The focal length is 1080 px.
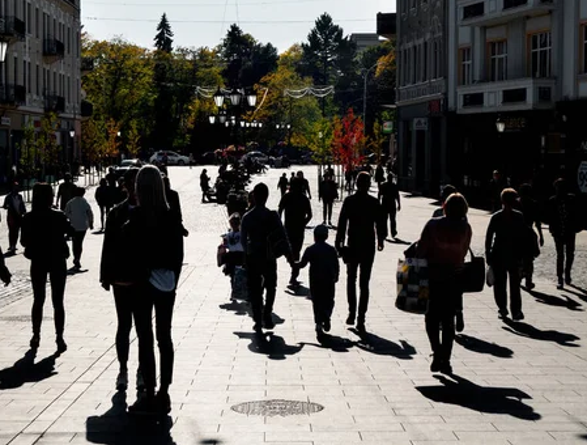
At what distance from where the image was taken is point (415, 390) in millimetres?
9019

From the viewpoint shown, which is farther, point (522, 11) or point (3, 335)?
point (522, 11)

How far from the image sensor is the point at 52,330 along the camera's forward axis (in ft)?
41.2

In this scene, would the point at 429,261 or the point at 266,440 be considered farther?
the point at 429,261

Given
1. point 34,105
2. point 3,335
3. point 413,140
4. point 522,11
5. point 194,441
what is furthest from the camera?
point 34,105

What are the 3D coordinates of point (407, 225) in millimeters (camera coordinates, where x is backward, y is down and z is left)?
(-31507, 95, -3310)

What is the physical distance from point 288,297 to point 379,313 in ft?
6.90

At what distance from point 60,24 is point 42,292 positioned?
206ft

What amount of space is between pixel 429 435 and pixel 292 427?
0.96m

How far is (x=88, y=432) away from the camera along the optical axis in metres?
7.45

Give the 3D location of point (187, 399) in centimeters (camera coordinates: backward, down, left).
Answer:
(-862, 141, 85)

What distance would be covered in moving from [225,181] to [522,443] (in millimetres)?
35715

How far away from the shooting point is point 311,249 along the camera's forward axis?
12.1 m

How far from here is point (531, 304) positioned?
1527cm

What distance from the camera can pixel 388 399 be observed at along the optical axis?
8617 mm

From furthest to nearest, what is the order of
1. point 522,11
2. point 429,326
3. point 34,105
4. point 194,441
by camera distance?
1. point 34,105
2. point 522,11
3. point 429,326
4. point 194,441

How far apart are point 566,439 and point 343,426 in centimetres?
153

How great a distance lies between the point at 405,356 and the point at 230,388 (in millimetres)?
2380

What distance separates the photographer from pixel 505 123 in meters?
39.5

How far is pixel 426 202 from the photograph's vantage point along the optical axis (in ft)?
148

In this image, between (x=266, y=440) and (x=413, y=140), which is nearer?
(x=266, y=440)

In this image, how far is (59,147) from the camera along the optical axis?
166 feet

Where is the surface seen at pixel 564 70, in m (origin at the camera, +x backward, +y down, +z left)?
(-37.32, -5.24, -9.31)
